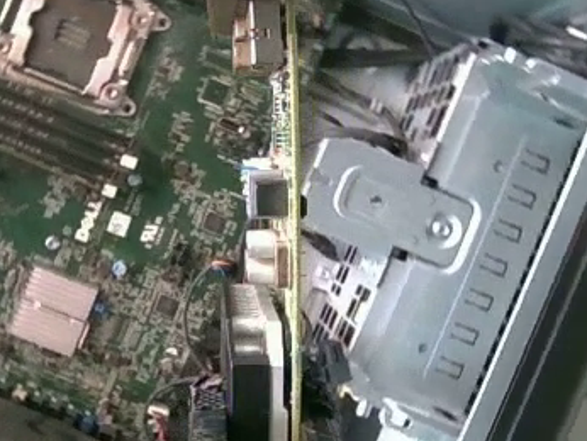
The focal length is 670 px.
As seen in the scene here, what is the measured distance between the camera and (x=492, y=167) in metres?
0.348

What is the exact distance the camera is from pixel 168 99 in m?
0.400

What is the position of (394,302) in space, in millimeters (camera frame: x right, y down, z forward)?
(50, 41, 345)

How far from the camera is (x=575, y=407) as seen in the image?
0.948ft

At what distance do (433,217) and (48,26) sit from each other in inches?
9.75

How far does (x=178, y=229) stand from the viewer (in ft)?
1.331

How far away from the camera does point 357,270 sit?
0.390 m

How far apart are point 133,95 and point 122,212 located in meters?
0.071

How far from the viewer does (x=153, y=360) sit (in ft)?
1.338

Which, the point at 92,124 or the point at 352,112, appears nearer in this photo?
the point at 92,124

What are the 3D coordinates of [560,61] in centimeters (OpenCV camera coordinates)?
(12.5, -7.5, 32.4)

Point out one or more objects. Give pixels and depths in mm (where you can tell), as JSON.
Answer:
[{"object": "gpu", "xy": [272, 304]}, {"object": "motherboard", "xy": [27, 168], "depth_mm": 389}]

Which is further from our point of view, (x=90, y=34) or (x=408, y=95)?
(x=408, y=95)

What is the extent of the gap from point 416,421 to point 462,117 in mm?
151

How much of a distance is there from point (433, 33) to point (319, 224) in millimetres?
163

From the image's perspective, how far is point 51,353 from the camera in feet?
1.306

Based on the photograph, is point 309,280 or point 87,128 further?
point 309,280

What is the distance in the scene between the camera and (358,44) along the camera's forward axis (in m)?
0.430
